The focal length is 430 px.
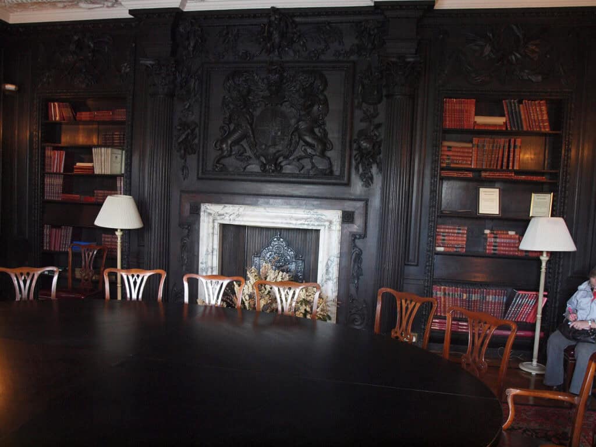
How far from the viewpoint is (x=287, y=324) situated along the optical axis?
7.59ft

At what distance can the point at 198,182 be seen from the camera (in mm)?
4309

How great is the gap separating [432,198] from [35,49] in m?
4.41

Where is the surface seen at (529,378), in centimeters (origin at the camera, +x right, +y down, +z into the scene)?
(189, 127, 353)

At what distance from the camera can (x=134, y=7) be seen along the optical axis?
13.5ft

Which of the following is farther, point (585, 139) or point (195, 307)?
point (585, 139)

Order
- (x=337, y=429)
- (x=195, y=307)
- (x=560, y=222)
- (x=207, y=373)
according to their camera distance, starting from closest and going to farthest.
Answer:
1. (x=337, y=429)
2. (x=207, y=373)
3. (x=195, y=307)
4. (x=560, y=222)

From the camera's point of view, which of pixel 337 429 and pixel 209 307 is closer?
pixel 337 429

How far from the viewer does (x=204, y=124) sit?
4.27m

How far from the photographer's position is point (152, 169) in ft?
14.1

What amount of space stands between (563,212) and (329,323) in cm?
266

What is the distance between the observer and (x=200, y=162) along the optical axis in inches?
169

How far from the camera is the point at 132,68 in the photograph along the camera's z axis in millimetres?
4383

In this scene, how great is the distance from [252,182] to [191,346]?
2.50 m

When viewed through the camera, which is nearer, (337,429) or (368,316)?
(337,429)

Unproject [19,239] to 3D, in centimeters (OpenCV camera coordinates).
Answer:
(-307, 18, 475)

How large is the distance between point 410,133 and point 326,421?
3051 mm

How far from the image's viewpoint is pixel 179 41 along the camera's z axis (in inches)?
167

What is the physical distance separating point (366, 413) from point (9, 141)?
4.99 m

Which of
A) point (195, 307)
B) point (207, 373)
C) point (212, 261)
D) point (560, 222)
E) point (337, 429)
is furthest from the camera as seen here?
point (212, 261)

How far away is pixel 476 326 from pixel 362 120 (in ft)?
7.93

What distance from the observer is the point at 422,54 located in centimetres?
389

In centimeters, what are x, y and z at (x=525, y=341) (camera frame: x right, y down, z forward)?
(213, 111, 405)
